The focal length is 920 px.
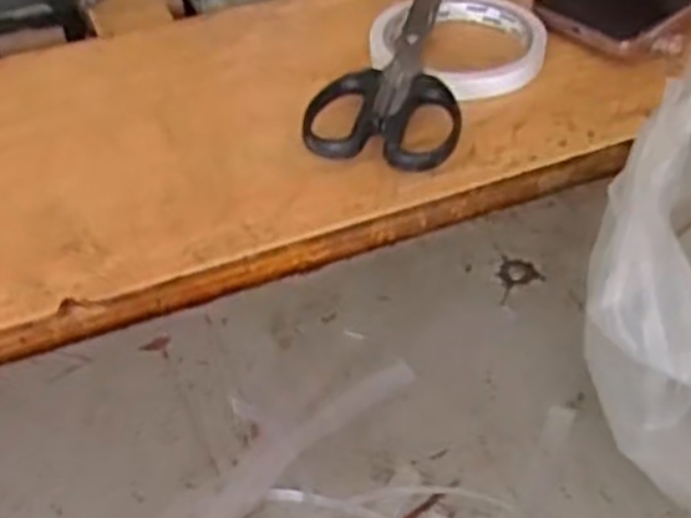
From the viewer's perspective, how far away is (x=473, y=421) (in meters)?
0.341

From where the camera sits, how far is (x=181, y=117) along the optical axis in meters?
0.474

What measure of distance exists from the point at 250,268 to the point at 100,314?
6.6cm

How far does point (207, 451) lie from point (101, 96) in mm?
232

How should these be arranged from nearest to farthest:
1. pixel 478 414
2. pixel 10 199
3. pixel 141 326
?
1. pixel 478 414
2. pixel 141 326
3. pixel 10 199

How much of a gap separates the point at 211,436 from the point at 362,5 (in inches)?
12.35

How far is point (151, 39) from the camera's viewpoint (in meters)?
0.534

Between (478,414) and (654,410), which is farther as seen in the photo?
(478,414)

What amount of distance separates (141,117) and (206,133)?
0.037m

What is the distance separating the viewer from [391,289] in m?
0.394

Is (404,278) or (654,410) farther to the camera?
(404,278)

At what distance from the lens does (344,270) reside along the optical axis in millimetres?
406

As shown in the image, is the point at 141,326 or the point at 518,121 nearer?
the point at 141,326

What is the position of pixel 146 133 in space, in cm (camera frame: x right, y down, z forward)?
(-9.9, -6.2, 46.2)

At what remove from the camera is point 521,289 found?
393 mm

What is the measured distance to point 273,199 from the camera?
1.393 ft

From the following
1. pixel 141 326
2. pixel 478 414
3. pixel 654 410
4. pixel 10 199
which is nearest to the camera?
pixel 654 410

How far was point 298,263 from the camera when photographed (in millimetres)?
409

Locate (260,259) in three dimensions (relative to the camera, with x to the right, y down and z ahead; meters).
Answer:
(-0.037, 0.000, 0.403)

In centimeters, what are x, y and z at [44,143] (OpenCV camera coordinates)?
(-14.9, -5.7, 46.2)

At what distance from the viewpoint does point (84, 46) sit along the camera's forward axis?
1.744ft

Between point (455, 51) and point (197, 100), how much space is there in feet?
0.482

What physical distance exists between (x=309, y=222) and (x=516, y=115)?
129 mm
